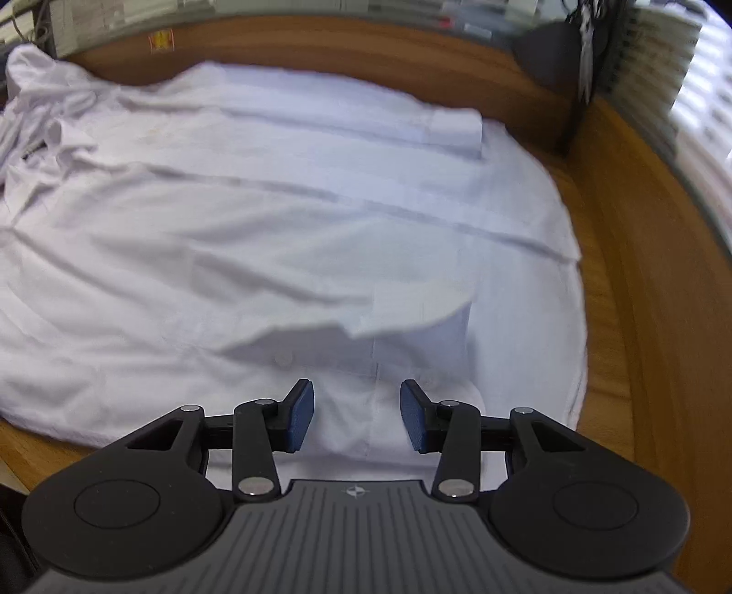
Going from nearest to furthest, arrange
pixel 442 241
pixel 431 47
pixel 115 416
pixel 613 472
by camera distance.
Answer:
pixel 613 472 < pixel 115 416 < pixel 442 241 < pixel 431 47

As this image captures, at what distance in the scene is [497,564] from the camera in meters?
0.04

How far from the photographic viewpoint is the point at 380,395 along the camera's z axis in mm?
156

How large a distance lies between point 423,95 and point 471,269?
1.092ft

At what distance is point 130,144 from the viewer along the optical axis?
0.33m

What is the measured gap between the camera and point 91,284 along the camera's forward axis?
0.649 ft

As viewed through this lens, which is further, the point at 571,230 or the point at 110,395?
the point at 571,230

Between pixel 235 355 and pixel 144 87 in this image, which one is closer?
pixel 235 355

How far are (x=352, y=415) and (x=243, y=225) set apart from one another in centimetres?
18.1

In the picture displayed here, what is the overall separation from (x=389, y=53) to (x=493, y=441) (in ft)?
1.67

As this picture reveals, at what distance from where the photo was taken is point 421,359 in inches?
6.64

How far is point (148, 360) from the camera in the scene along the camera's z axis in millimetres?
176

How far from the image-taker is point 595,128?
334mm

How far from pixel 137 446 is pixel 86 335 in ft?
0.57

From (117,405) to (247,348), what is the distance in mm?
90

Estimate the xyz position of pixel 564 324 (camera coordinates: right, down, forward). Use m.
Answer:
(0.155, 0.013, 0.234)

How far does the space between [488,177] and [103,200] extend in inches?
16.12

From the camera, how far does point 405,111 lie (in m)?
0.39

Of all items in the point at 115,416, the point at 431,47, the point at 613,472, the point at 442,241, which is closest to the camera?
the point at 613,472

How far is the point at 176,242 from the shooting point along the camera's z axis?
233mm

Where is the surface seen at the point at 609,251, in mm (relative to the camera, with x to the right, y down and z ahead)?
(256, -59, 288)

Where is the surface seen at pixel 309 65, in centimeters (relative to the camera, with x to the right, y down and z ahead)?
(-8.8, -37.5, 42.6)
